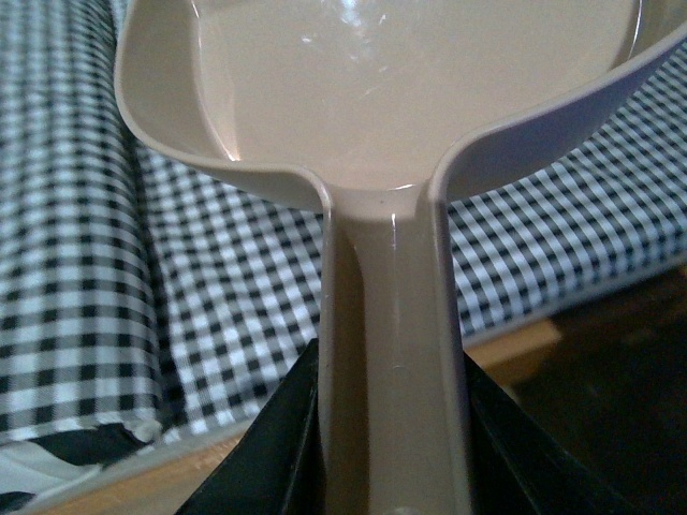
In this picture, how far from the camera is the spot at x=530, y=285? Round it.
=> 39 centimeters
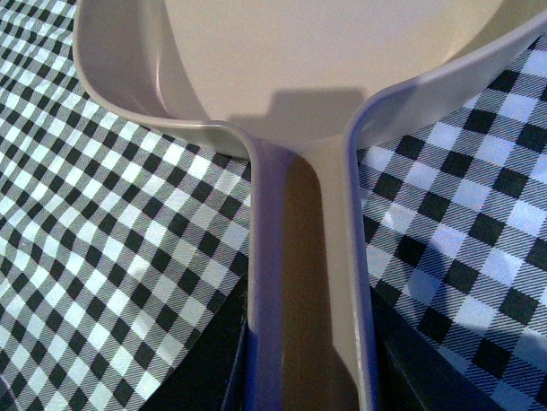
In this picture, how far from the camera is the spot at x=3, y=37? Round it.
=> 30 centimeters
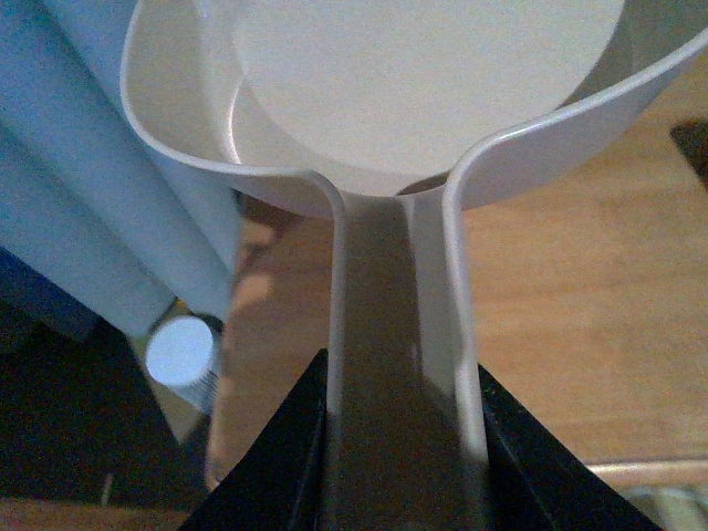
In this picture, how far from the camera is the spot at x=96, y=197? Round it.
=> 54 centimeters
